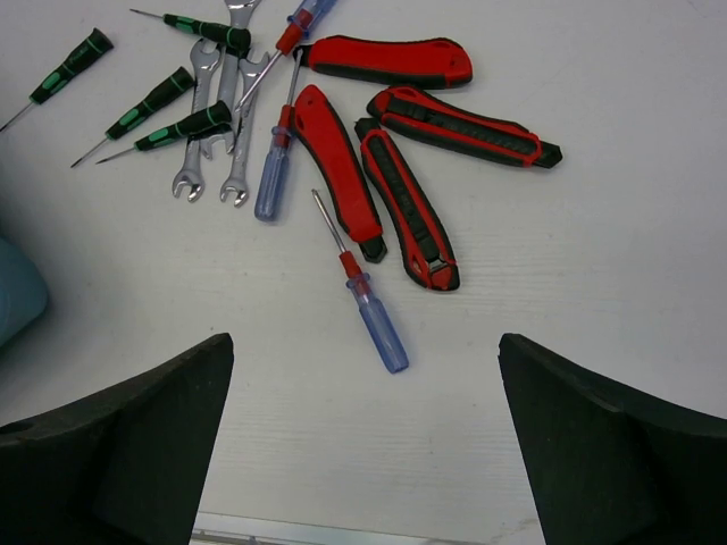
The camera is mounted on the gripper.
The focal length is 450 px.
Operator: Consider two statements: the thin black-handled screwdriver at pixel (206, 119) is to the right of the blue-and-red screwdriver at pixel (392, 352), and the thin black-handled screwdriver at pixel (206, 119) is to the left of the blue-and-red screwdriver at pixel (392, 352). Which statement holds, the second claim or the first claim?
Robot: the second claim
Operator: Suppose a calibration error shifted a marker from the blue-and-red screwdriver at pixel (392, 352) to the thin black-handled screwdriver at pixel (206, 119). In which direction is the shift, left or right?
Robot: left
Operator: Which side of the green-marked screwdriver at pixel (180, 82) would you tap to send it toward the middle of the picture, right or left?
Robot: left
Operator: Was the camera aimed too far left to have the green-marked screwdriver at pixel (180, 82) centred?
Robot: no
